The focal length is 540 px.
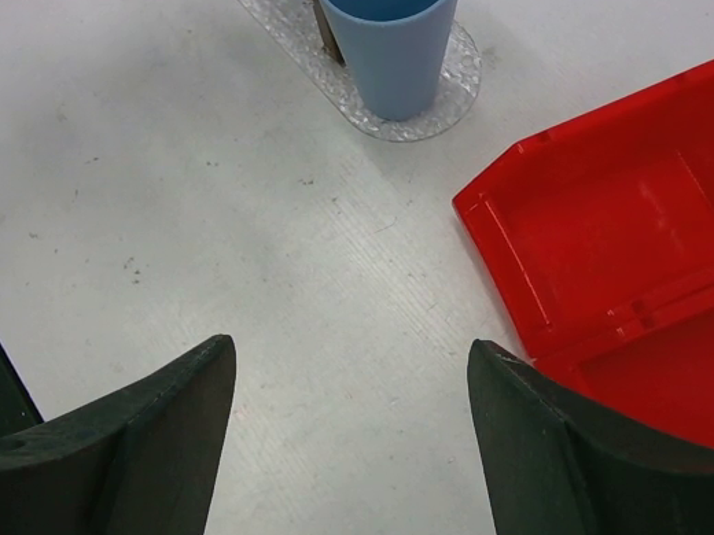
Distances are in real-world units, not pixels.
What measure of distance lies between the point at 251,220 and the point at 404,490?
22.5 cm

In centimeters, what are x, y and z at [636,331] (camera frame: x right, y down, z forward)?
(15.1, 3.4, 28.9)

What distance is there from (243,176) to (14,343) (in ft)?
0.723

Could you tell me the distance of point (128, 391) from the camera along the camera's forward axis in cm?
10.1

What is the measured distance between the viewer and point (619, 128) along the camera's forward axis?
336 millimetres

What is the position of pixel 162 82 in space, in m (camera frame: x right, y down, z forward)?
(-0.163, -0.155, 0.457)

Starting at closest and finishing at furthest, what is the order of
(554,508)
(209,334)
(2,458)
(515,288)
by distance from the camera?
1. (2,458)
2. (554,508)
3. (515,288)
4. (209,334)

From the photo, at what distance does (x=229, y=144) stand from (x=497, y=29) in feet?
0.761

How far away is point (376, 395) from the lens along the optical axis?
374 millimetres

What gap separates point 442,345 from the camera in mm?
377

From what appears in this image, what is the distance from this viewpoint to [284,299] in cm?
39.8

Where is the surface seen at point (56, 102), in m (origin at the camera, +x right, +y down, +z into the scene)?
(-0.257, -0.142, 0.464)

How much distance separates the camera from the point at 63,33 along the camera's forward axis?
1.580 ft

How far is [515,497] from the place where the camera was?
105 millimetres

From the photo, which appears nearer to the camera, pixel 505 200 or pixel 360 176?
pixel 505 200

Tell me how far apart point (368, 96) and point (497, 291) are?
16.8 centimetres

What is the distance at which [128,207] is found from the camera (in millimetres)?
432

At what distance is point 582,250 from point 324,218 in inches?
7.39

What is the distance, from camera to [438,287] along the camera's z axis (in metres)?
0.387

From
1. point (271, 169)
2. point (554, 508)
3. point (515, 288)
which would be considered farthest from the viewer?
point (271, 169)

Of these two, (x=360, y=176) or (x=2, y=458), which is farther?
(x=360, y=176)

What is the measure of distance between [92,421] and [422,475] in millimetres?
307

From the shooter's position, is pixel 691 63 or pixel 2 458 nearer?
pixel 2 458
